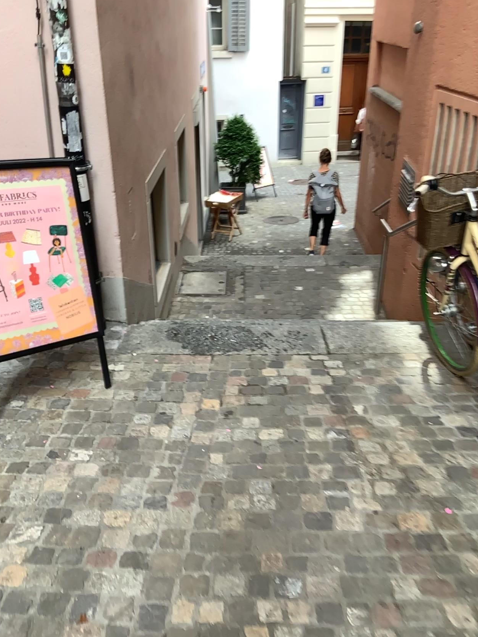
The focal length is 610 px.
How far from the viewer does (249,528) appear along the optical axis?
7.08ft

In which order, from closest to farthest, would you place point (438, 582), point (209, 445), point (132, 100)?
point (438, 582) < point (209, 445) < point (132, 100)

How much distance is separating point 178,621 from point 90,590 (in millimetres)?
303

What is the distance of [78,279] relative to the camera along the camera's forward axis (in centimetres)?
302

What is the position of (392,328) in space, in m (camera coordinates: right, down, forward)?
(0.97, 0.06, 3.88)

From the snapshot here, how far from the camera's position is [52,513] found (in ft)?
7.23

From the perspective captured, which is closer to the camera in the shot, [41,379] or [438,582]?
[438,582]

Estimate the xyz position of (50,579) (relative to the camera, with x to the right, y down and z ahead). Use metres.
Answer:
(-0.59, 0.82, 1.92)

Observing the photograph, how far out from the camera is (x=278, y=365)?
135 inches

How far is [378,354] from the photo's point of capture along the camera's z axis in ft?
11.6

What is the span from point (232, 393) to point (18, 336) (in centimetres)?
107

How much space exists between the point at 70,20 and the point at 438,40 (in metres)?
2.56

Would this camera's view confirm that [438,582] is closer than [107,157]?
Yes

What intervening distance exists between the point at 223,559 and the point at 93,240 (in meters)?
1.89

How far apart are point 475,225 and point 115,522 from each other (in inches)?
78.4

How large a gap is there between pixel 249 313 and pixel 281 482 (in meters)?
2.24

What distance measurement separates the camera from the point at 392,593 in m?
1.87

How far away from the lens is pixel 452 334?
11.4ft

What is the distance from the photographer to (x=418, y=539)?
82.4 inches

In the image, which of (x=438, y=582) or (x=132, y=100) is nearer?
(x=438, y=582)

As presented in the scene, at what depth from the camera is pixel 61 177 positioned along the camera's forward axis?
9.63ft

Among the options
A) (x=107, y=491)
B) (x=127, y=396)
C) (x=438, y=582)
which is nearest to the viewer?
(x=438, y=582)

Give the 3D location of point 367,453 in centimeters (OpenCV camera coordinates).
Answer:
(54, 57, 257)
